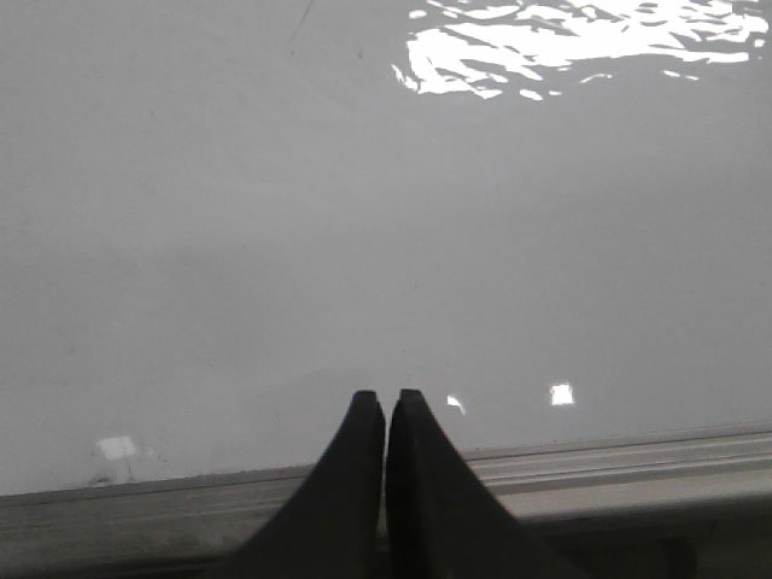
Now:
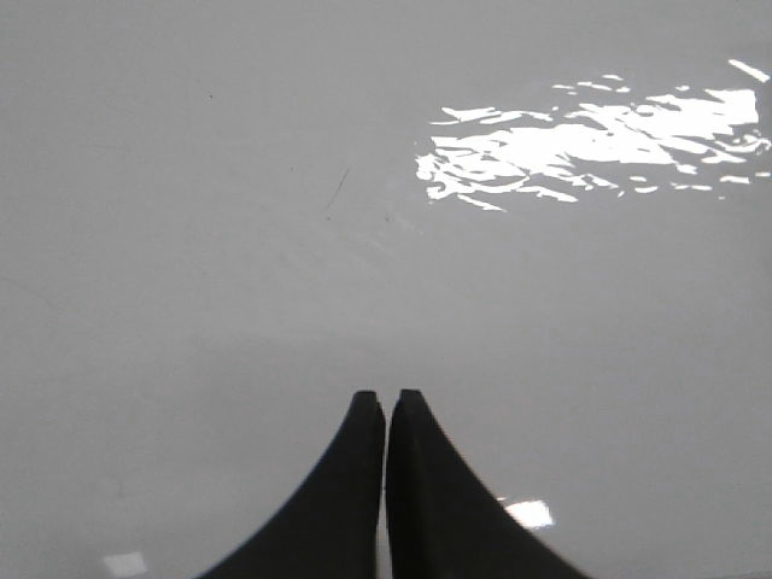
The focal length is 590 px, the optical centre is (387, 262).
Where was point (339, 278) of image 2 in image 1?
[305, 122]
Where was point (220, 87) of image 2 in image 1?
out of view
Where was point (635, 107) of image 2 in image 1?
out of view
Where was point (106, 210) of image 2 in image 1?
[33, 42]
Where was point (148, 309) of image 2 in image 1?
[88, 156]
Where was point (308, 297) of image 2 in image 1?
[269, 144]
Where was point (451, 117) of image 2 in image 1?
out of view
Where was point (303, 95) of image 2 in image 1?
out of view
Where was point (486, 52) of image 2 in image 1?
out of view
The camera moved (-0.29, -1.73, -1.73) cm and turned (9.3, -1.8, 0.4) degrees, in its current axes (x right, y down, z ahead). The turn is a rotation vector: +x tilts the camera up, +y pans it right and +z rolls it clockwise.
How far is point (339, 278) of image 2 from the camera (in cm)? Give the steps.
Match in image 1: (305, 122)
Lens distortion: small
With the camera's turn undone = (305, 122) rotated by (-9.3, 1.8, -0.4) degrees = (325, 221)
Shift in y = 221 − 278 = -57 px
Pixels from centre = 221 − 262 = -41 px
Depth = (focal length × move down − pixels from centre × move ahead) ÷ shift = (590 × (-1.73) − (-41) × (-1.73)) ÷ (-57) = (-1020.7 − 70.93) ÷ (-57) = -1091.63 ÷ (-57) = 19.2 cm
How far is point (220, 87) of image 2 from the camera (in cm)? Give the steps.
Match in image 1: out of view, so can't triangulate
Estimated depth ≈ 21.9 cm
